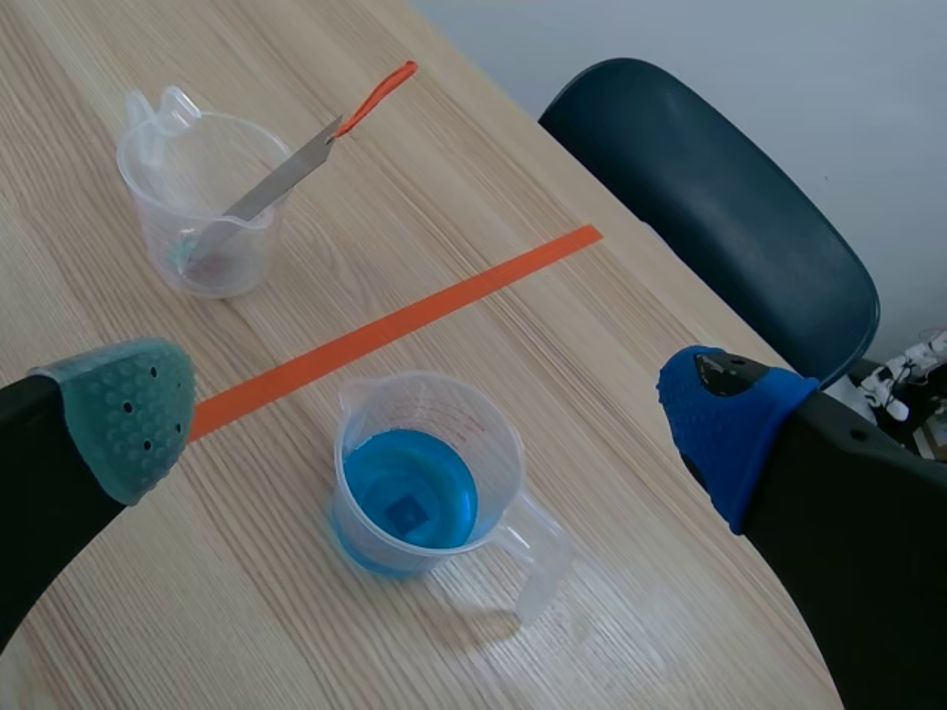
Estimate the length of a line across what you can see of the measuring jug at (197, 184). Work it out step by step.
Actual size ≈ 11.1 cm
Edges: (180, 289), (210, 112)
Size in the image = √((210 − 180)² + (289 − 112)²) = 180 px
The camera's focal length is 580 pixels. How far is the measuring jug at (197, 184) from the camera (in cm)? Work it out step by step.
Depth = focal length × actual size / size in the image = 580 × 11.1 / 180 = 35.8 cm
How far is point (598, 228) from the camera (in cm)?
57.2
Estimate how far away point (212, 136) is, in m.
0.36
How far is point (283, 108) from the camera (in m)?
0.51
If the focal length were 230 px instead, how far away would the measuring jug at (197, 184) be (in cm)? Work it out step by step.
Depth = focal length × actual size / size in the image = 230 × 11.1 / 180 = 14.2 cm
